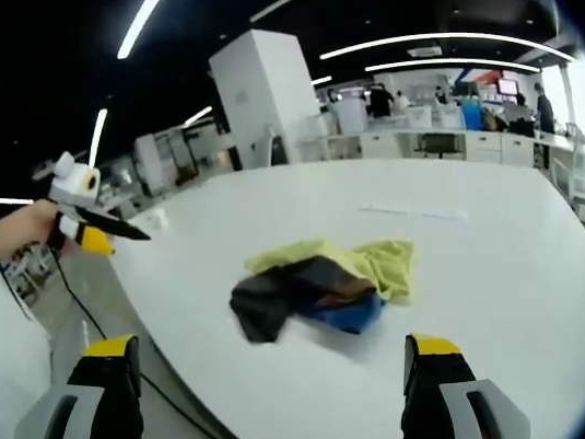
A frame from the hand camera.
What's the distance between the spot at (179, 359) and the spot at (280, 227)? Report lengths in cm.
My estimate is 44.0 cm.
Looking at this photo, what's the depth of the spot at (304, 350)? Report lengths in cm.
Approximately 27.2 cm.
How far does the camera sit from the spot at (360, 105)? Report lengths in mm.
Close to 2373 mm.
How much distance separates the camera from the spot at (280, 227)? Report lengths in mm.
Approximately 651 mm.
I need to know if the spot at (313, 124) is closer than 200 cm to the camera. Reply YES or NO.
NO
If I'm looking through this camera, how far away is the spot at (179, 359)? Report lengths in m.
About 0.284 m from the camera.
